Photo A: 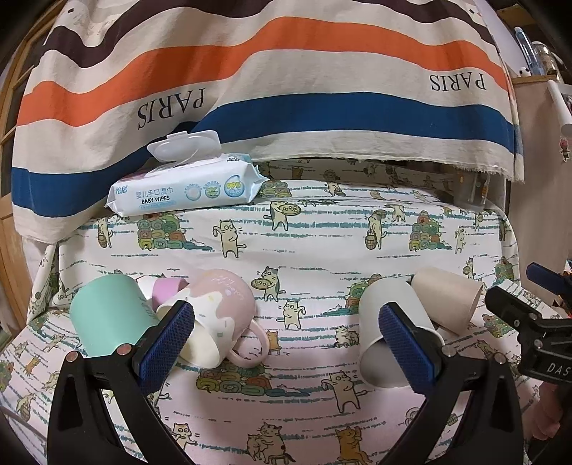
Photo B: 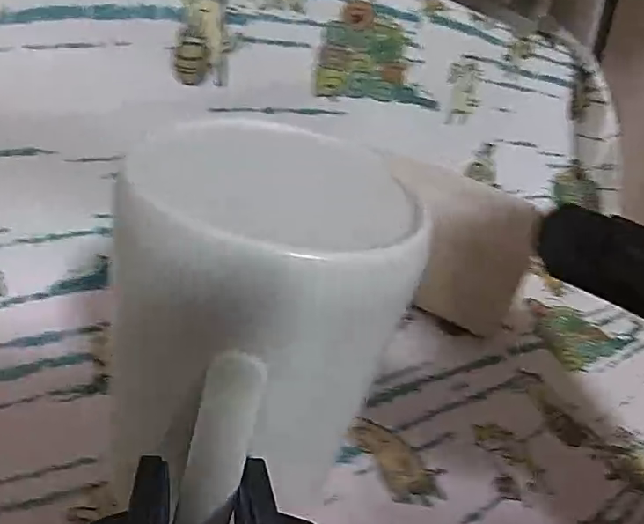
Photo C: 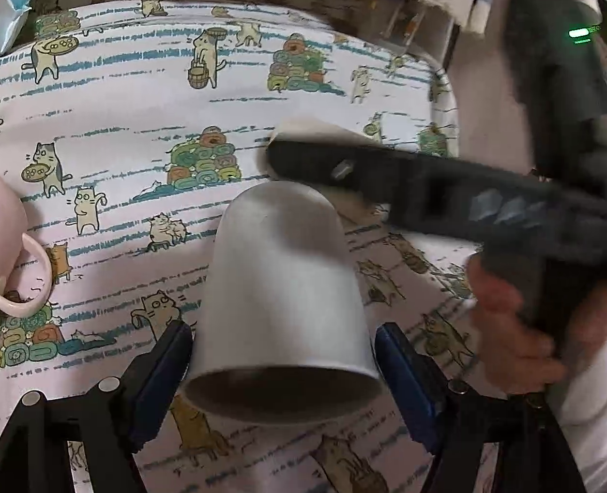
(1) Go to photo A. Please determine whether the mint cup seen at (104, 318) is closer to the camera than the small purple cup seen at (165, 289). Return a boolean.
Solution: true
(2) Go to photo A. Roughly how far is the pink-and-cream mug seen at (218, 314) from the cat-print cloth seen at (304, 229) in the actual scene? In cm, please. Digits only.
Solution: 14.9
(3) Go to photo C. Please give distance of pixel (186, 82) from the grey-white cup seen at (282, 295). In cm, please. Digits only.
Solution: 20.8
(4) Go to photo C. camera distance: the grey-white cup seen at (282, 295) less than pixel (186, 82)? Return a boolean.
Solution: true
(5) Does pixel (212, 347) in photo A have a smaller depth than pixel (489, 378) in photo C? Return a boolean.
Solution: false
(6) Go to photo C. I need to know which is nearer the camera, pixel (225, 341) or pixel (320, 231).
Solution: pixel (225, 341)
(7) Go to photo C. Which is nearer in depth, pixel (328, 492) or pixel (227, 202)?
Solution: pixel (328, 492)
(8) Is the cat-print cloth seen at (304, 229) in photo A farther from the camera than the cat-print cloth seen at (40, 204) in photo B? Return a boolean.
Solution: true
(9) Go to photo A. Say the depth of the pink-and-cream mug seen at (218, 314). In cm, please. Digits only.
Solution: 18.8
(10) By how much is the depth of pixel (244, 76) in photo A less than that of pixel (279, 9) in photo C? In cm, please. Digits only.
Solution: 4.5
